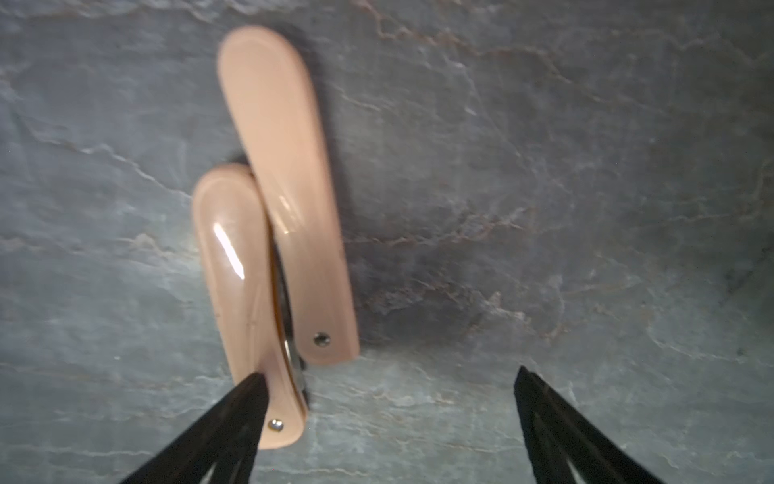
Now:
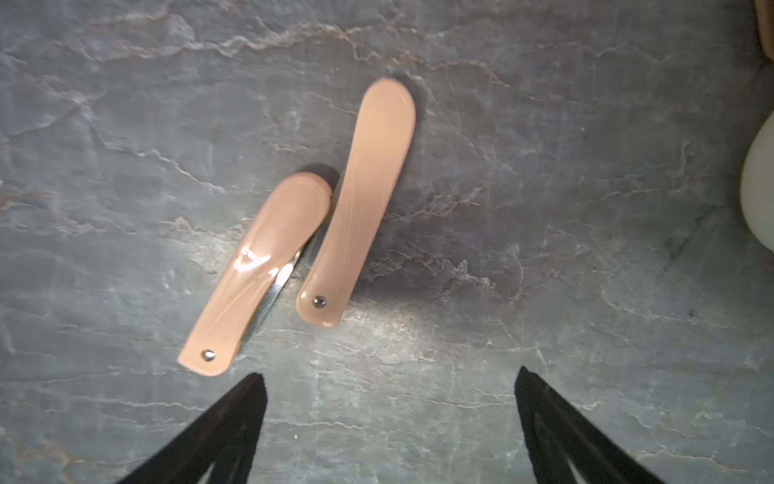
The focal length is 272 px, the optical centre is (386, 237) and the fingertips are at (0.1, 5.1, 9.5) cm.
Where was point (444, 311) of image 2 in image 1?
[469, 349]
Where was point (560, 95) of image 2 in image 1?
[631, 97]
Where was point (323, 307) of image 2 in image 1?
[328, 345]
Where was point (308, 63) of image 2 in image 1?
[315, 38]
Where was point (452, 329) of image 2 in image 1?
[477, 368]
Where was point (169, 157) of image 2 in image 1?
[126, 156]
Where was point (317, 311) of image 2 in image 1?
[320, 350]
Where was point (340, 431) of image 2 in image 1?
[341, 478]
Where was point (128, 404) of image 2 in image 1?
[83, 453]
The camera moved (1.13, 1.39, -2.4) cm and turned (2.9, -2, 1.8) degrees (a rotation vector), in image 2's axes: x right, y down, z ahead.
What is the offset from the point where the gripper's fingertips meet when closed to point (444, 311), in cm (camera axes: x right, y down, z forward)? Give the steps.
Match in image 1: (469, 349)
Lens distortion: small
Without the rotation = (469, 349) rotated by (-2.9, 2, -1.8) degrees = (485, 364)
Parallax in y = 364 - 311 = 53 px
Pixels from centre = 364 - 237 = 127 px
Depth = (focal length × move down - pixels from centre × move ahead) / parallax = (272 × 1.39 - 127 × (-2.4)) / 53 = (378.08 - (-304.8)) / 53 = 682.88 / 53 = 12.9 cm
Right of the camera ≈ 2.7 cm
Down from the camera ≈ 3.3 cm
From the fingertips = (right, down, depth) - fingertips = (2.7, 3.3, 12.9) - (0.1, 5.1, 9.5) = (2.6, -1.8, 3.4) cm
Between the fingers? no
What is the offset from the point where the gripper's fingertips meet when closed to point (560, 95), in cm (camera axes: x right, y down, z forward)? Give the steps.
Match in image 1: (631, 97)
Lens distortion: small
Without the rotation = (631, 97) rotated by (-2.9, 2, -1.8) degrees = (638, 102)
Parallax in x = 638 - 560 = 78 px
Pixels from centre = 638 - 386 = 252 px
Depth = (focal length × move right - pixels from centre × move ahead) / parallax = (272 × 1.13 - 252 × (-2.4)) / 78 = (307.36 - (-604.8)) / 78 = 912.16 / 78 = 11.7 cm
Right of the camera ≈ 7.5 cm
Down from the camera ≈ -5.7 cm
From the fingertips = (right, down, depth) - fingertips = (7.5, -5.7, 11.7) - (0.1, 5.1, 9.5) = (7.4, -10.8, 2.2) cm
Between the fingers? no
